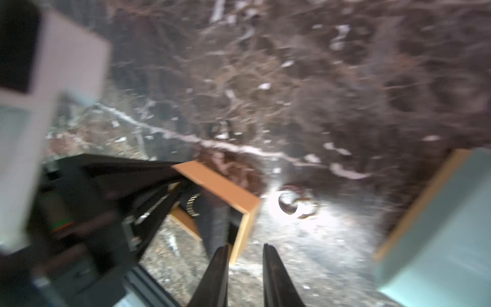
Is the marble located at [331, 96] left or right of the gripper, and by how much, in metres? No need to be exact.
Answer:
Right: 0.06 metres
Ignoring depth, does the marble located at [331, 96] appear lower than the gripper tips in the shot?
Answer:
No
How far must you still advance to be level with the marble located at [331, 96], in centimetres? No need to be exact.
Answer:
5 centimetres
